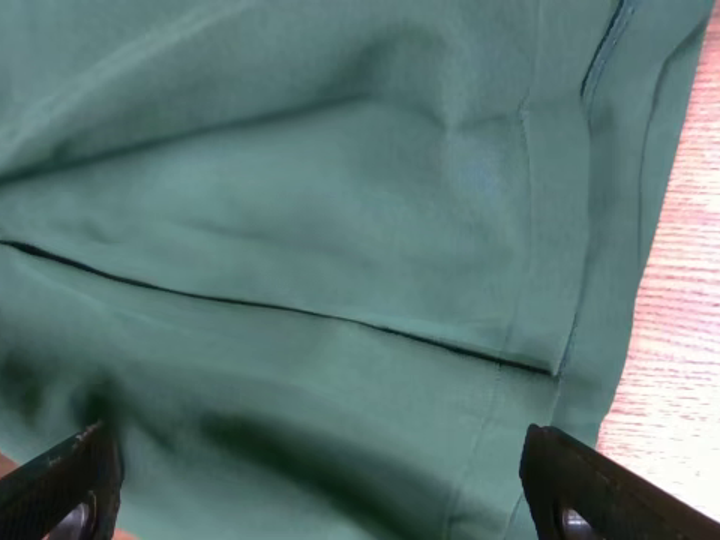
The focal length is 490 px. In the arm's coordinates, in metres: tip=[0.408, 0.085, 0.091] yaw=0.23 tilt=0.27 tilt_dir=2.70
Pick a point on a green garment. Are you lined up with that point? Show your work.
Green garment: pixel (255, 224)
Going straight down, the gripper lands at: (387, 295)
Error right in the picture ≈ -0.052 m
Error up in the picture ≈ 0.024 m
Picture right, in the arm's axes = (cos(yaw), sin(yaw)) = (cos(0.23), sin(0.23)) = (0.974, 0.228)
Picture up, in the arm's axes = (-sin(yaw), cos(yaw)) = (-0.228, 0.974)
Move = error right · picture right + error up · picture up = -0.052 · (0.974, 0.228) + 0.024 · (-0.228, 0.974) = (-0.056, 0.012) m
Goal = tip + move = (0.408, 0.085) + (-0.056, 0.012) = (0.352, 0.097) m
Length of the move = √((-0.056)² + 0.012²) = 0.057 m
Lined up (within 0.02 m)? 0.057 ≥ 0.02, so no
